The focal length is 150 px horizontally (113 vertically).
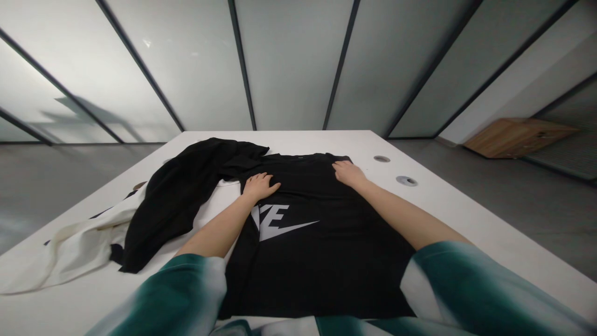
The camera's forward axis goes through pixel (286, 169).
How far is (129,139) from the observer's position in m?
2.423

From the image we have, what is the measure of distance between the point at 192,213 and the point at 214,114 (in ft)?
6.469

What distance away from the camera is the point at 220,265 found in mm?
257

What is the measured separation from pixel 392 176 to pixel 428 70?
2.033 meters

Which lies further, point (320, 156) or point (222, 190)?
point (320, 156)

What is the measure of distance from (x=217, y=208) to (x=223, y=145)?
40.0 cm

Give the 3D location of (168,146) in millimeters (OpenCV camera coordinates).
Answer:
(-599, -152, 738)

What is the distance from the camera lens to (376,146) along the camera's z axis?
0.757 m

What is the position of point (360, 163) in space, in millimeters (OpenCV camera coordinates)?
(319, -32, 622)

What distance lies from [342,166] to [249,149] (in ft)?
1.420

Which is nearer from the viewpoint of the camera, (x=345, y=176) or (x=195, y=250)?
(x=195, y=250)

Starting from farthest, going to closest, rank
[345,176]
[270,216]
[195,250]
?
[345,176]
[270,216]
[195,250]

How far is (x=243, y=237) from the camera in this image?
1.144ft

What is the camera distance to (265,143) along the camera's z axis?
2.444 feet

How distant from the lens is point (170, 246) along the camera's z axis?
32.7 centimetres

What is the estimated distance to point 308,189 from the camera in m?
0.478

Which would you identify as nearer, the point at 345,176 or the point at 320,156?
the point at 345,176

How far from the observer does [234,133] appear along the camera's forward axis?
862 millimetres

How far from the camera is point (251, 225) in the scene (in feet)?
1.196

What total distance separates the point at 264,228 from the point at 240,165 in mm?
315

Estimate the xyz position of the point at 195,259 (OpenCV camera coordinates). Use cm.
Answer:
(-15.5, 20.6, 24.9)

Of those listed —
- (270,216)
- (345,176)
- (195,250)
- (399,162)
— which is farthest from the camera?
(399,162)

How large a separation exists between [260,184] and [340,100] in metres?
1.996
